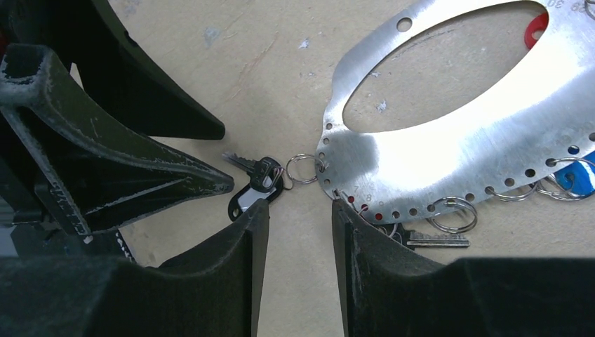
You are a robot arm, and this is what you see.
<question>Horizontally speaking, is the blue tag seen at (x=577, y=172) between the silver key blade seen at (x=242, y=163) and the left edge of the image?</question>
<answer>No.</answer>
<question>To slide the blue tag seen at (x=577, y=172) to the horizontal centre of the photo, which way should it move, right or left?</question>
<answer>Left.</answer>
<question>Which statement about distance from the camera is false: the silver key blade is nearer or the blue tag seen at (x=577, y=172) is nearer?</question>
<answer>The silver key blade is nearer.</answer>
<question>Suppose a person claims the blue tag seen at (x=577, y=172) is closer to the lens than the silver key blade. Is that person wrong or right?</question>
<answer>Right.</answer>
